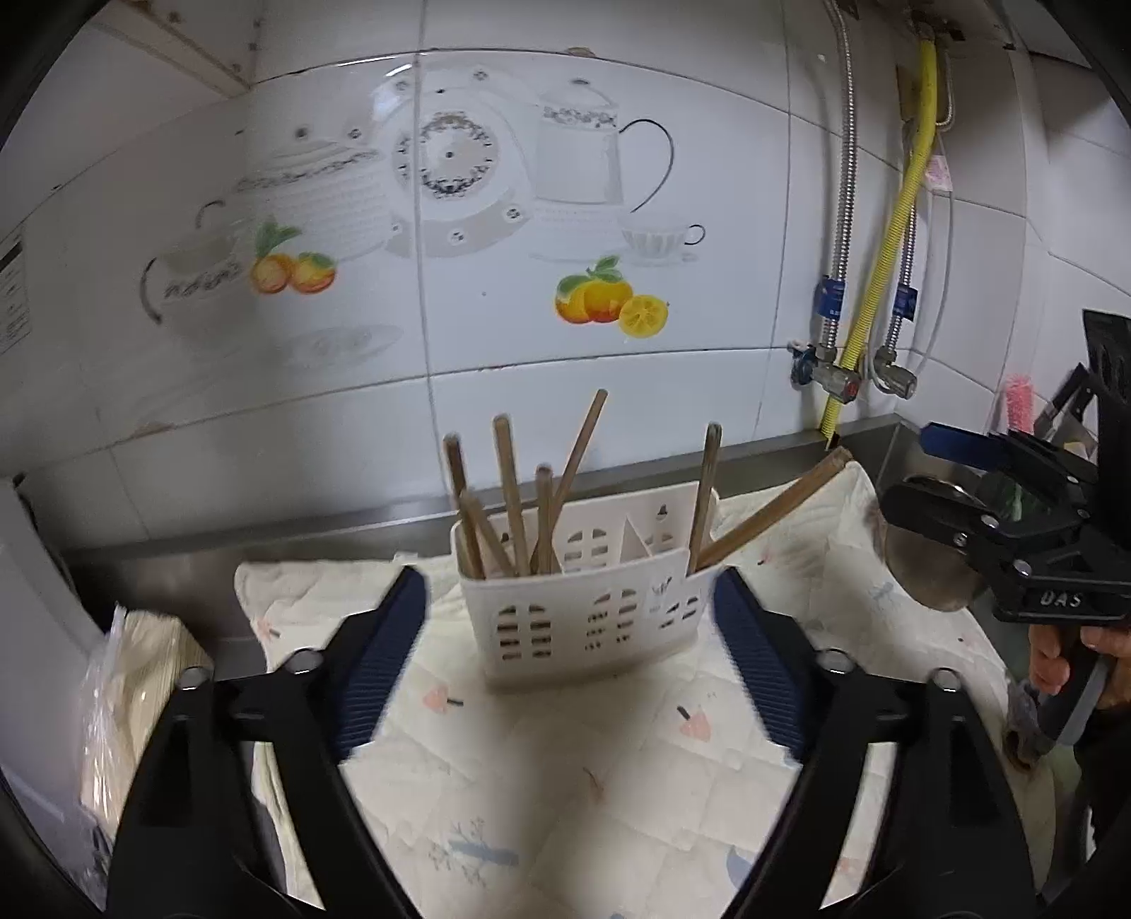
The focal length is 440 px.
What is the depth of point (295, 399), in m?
0.283
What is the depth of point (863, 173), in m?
0.330
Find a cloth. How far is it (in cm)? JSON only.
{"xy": [630, 796], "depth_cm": 23.9}
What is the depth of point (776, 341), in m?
0.405
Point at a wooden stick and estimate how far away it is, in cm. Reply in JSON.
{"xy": [822, 473], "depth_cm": 22.8}
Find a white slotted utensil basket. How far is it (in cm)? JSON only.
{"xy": [622, 601], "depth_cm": 28.2}
